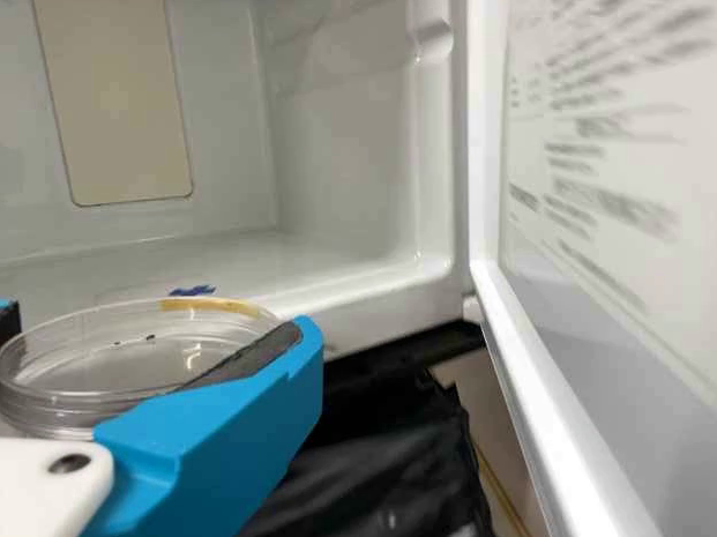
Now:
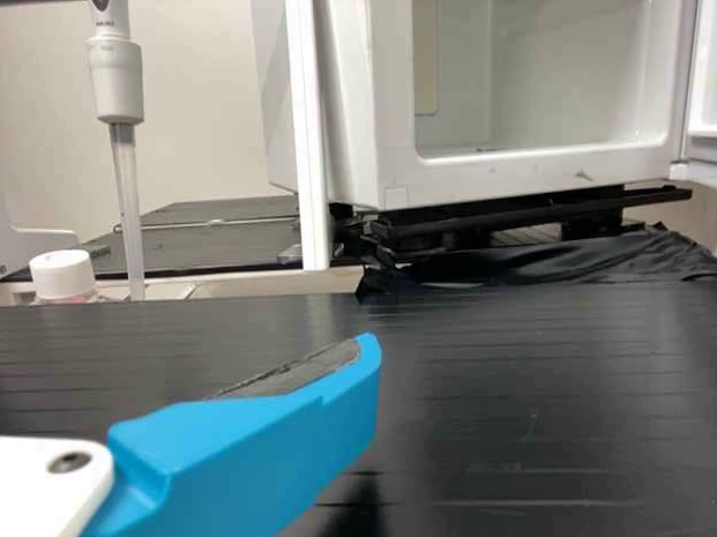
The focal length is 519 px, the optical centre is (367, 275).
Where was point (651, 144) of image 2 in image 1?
[431, 277]
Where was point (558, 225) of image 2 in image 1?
hidden
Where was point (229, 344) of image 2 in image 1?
out of view
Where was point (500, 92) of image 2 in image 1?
[280, 166]
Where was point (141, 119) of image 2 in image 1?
out of view
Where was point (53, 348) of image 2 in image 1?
out of view
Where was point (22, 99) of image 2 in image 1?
out of view
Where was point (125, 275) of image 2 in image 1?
out of view
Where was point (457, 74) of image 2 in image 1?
[220, 141]
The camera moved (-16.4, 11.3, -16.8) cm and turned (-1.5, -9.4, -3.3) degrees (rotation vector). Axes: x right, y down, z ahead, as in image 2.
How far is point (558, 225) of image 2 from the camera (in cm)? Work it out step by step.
Same point in image 1: hidden, so can't triangulate
Depth ~ 52.0 cm
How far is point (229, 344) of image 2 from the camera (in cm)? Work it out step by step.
Same point in image 1: out of view, so can't triangulate
Depth ~ 27.4 cm
